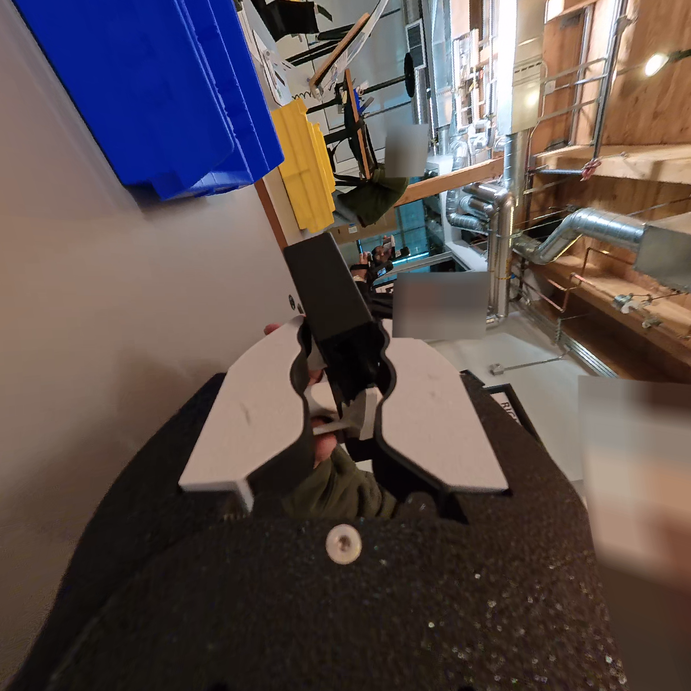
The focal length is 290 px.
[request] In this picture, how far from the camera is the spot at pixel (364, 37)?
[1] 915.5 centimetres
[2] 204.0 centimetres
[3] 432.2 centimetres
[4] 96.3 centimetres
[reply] 4
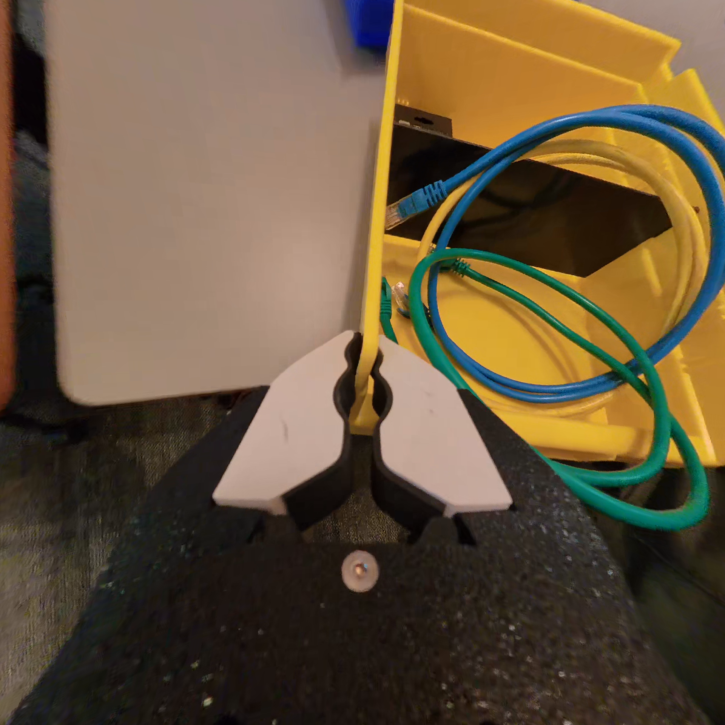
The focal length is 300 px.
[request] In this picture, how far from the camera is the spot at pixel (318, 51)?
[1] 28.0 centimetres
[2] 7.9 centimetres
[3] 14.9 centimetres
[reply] 1
